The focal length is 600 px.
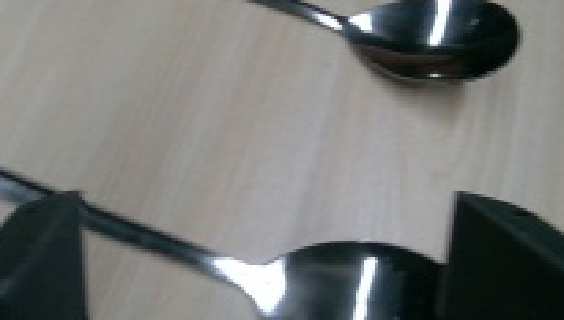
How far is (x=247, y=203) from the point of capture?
16.4 centimetres

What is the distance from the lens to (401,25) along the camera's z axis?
20.2cm

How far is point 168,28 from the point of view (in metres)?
0.188

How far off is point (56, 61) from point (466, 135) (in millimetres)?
129

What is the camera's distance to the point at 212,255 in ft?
0.504

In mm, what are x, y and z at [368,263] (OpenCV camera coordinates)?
(22, 27, 156)

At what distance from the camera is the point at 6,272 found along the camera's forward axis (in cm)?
6.6

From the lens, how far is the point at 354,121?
0.187 meters

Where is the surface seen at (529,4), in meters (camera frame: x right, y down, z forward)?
(0.090, -0.057, 0.234)

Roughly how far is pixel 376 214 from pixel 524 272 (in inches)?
3.56

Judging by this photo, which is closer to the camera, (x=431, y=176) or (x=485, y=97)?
(x=431, y=176)

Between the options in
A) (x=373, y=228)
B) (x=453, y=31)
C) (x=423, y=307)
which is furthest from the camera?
(x=453, y=31)

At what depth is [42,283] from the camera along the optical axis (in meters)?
0.074

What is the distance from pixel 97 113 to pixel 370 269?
8.7 centimetres

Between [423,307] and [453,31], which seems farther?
[453,31]

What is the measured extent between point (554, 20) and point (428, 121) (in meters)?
0.077

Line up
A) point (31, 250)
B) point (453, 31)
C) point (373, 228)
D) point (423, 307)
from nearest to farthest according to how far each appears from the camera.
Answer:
point (31, 250)
point (423, 307)
point (373, 228)
point (453, 31)

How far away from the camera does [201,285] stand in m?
0.149

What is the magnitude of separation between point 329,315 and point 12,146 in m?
0.095

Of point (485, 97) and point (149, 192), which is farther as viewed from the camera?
point (485, 97)

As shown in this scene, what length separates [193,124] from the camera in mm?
173

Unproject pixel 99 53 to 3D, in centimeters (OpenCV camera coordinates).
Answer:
(-5.5, -3.2, 17.7)

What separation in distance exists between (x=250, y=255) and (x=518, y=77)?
11.8cm
